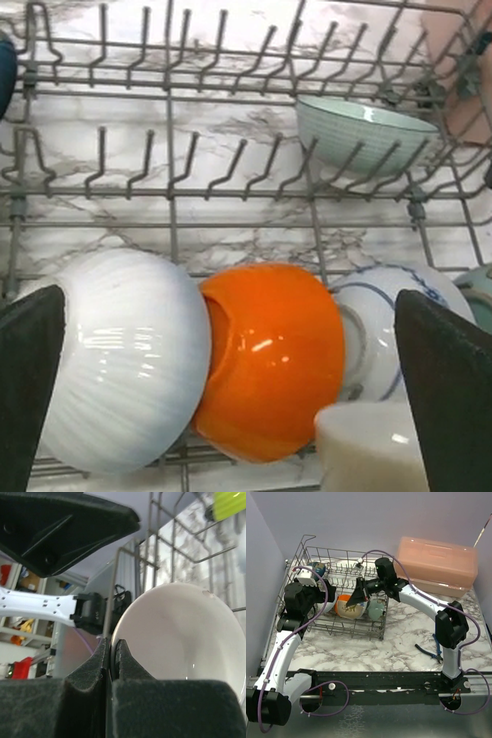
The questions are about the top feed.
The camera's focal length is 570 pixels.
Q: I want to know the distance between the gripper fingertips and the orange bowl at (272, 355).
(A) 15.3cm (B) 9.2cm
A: A
